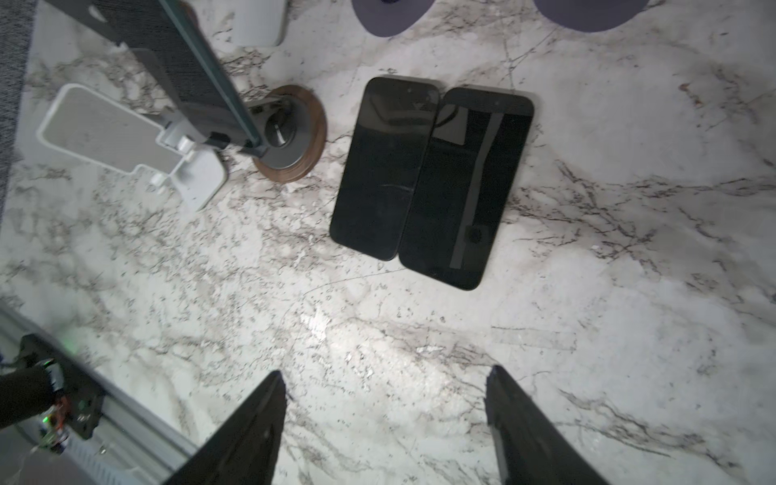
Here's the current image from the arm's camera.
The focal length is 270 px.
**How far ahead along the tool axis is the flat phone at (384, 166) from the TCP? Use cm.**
approx. 17.9 cm

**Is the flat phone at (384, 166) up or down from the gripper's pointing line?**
up

